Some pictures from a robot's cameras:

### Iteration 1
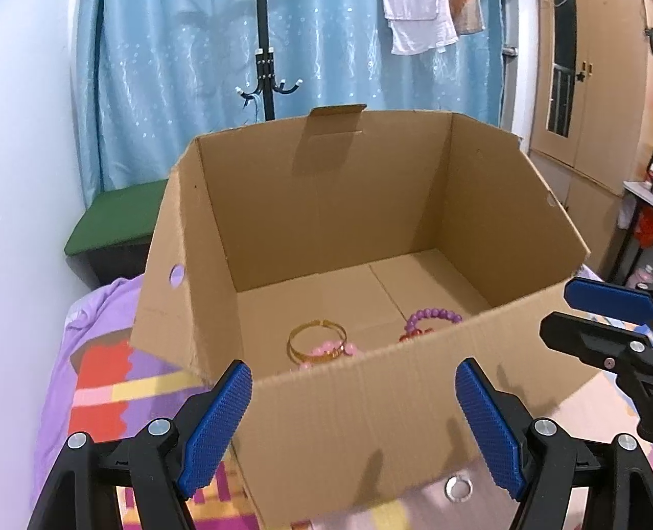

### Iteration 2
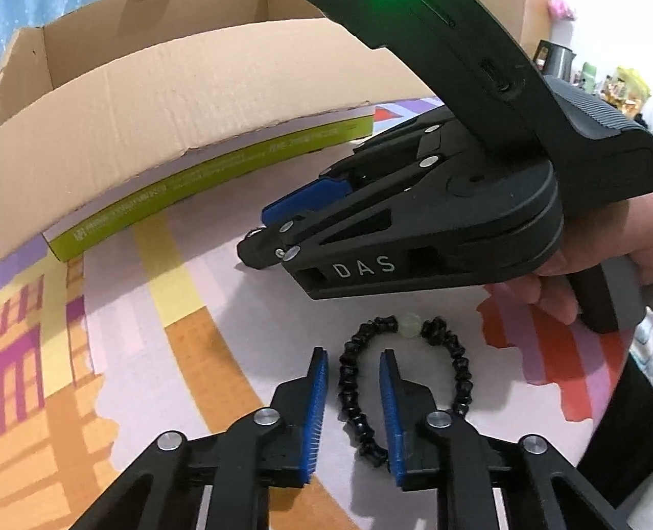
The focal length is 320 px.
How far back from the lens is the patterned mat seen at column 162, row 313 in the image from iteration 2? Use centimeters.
Maybe 14.9 cm.
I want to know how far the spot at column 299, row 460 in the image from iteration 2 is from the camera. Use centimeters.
It's about 6.4 cm away.
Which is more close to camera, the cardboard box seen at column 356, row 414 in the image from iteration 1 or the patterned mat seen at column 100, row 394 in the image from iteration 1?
I'd say the cardboard box.
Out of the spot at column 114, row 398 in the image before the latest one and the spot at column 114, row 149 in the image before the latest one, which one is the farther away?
I'd go with the spot at column 114, row 149 in the image before the latest one.
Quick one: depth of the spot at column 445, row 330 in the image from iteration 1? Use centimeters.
It's about 18.7 cm away.
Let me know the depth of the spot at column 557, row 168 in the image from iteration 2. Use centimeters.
Approximately 6.1 cm.
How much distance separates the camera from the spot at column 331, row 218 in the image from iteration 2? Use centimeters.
It's 10.8 cm away.
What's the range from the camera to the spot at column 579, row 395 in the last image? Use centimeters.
Close to 10.8 cm.
